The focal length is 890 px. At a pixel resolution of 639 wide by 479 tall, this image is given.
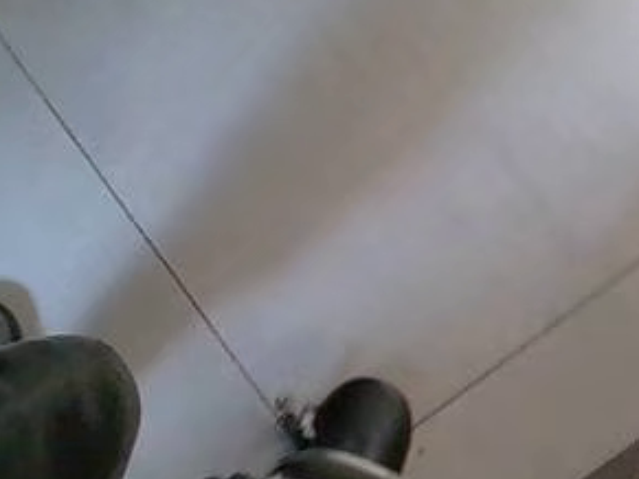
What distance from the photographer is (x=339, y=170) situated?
0.623 metres

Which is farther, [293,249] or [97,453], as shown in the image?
[293,249]

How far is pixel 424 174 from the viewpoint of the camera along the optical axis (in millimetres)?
617

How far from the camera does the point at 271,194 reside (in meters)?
0.627

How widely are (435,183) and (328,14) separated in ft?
0.449

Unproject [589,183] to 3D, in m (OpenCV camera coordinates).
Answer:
(0.184, -0.037, 0.606)

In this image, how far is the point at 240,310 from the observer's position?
62.8 centimetres

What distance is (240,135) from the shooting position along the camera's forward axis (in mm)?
629

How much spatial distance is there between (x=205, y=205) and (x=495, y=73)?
0.219 meters

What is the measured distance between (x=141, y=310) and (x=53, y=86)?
6.64 inches

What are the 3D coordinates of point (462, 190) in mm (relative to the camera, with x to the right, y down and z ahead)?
(98, -33, 614)

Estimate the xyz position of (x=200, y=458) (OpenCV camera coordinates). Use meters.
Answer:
(-0.085, 0.157, 0.631)

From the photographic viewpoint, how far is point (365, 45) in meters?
0.622

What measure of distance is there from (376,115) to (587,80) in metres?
0.144

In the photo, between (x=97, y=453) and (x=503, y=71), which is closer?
(x=97, y=453)

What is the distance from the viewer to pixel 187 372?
63.2 centimetres

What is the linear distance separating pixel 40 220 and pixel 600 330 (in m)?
0.400

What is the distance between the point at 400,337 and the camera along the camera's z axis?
2.022ft

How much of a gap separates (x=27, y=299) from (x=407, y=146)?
0.293 metres

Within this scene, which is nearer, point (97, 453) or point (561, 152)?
point (97, 453)

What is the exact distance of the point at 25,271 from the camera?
0.644 m
